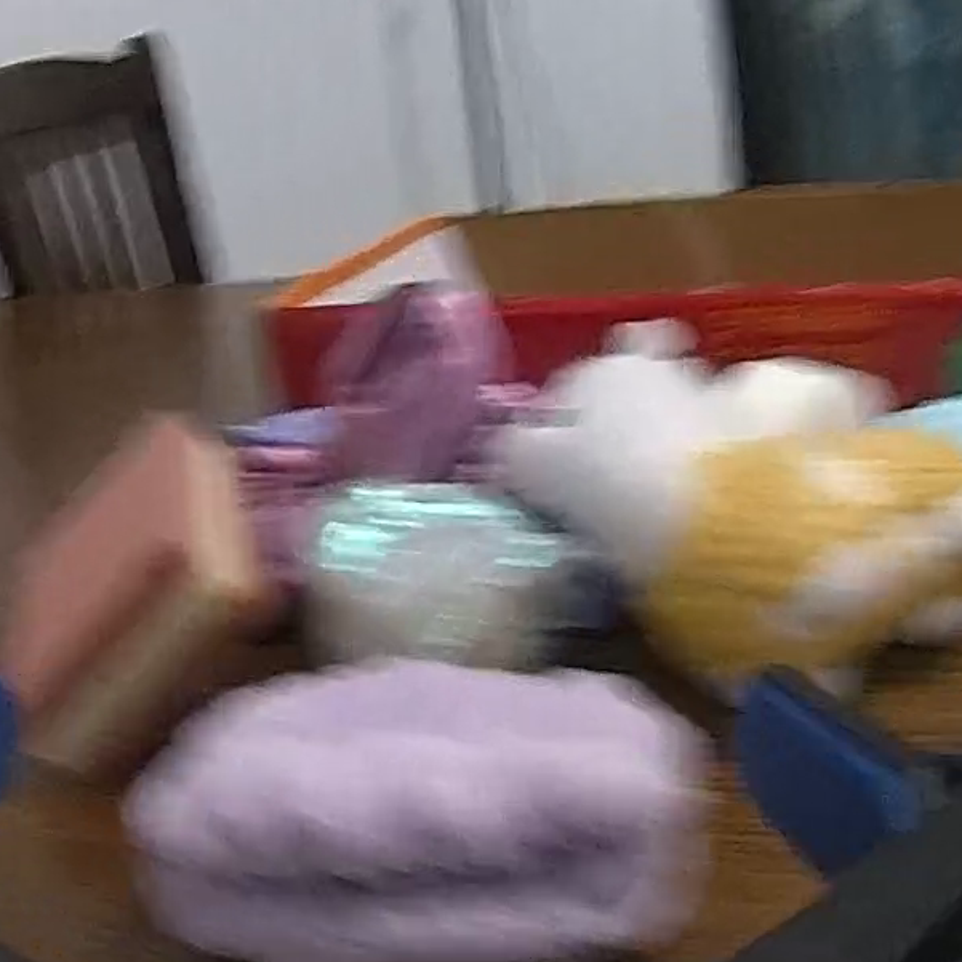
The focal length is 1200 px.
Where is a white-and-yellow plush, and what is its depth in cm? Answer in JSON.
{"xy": [775, 508], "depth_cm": 26.7}
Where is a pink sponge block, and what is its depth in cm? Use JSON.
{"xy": [146, 580], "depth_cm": 27.7}
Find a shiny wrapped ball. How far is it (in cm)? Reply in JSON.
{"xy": [431, 572], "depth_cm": 28.5}
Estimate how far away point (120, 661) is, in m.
0.278
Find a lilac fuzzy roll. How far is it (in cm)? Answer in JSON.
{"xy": [415, 820], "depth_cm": 20.1}
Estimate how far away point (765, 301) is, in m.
0.411
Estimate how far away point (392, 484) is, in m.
0.327
